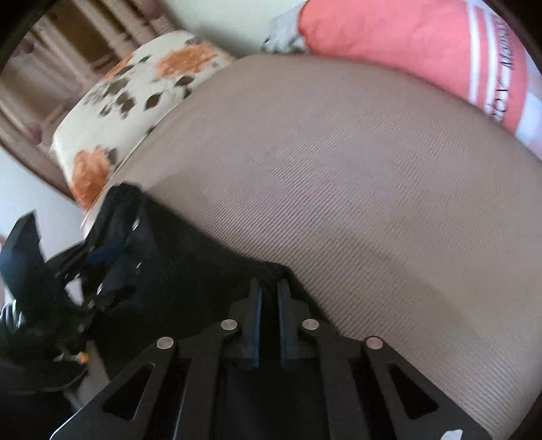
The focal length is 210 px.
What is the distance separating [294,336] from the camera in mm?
73

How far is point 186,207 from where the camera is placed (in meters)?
0.202

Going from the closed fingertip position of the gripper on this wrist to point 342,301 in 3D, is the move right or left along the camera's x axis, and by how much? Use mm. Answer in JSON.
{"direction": "right", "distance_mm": 43}

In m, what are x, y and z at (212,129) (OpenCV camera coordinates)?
(-0.076, -0.134, 0.250)

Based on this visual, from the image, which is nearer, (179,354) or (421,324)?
(179,354)

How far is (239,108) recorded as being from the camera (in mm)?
249

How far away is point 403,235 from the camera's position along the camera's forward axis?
0.116 metres

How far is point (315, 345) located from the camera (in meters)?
0.068

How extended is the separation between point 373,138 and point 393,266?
111 mm

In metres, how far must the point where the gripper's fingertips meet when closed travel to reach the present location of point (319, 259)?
0.036

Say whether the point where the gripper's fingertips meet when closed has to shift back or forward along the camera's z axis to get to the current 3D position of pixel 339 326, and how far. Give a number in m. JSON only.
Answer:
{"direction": "back", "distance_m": 0.019}

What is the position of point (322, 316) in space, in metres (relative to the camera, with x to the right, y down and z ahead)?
(0.031, 0.051, 0.113)

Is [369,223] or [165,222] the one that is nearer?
[369,223]

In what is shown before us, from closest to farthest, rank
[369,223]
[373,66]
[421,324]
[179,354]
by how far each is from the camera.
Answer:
[179,354] < [421,324] < [369,223] < [373,66]

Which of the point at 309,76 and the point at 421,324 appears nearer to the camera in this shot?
the point at 421,324

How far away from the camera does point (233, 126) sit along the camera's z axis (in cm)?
23.3

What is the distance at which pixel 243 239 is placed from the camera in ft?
0.524

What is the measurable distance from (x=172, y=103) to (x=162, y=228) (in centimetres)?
39.0

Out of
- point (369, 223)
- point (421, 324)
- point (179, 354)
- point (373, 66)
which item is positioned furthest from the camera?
point (373, 66)

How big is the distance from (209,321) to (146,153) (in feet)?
1.095

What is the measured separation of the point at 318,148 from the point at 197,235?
126 millimetres

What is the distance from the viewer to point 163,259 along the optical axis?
16.7 cm

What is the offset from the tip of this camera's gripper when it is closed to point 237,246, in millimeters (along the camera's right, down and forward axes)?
(-26, -24, 30)

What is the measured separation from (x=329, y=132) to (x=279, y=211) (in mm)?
91

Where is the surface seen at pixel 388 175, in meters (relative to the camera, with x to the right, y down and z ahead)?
(0.089, -0.041, 0.135)

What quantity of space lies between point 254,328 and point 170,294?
105mm

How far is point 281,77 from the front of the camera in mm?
252
